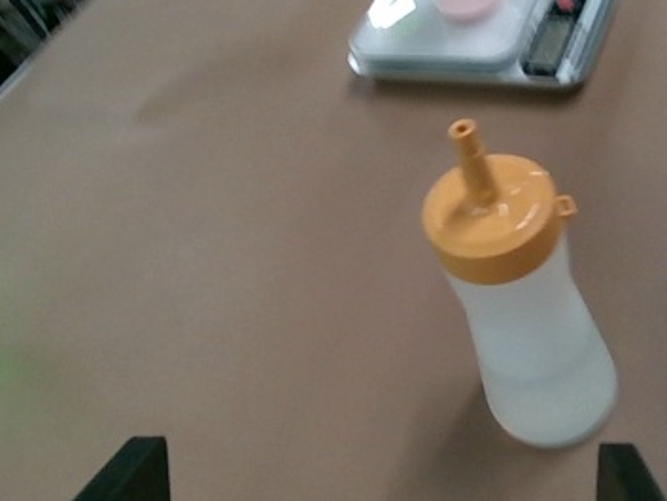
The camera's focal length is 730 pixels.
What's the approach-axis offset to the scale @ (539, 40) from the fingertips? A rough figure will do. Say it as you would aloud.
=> forty-two centimetres
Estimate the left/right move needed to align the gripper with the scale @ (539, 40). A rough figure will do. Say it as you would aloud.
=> right nine centimetres
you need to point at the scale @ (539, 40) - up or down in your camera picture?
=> up
